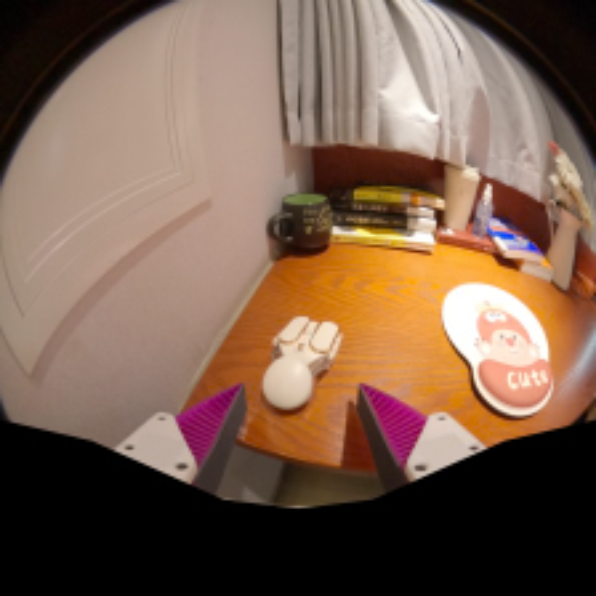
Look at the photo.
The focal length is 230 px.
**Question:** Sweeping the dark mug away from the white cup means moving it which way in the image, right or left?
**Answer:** left

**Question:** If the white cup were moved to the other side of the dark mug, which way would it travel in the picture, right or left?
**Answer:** left

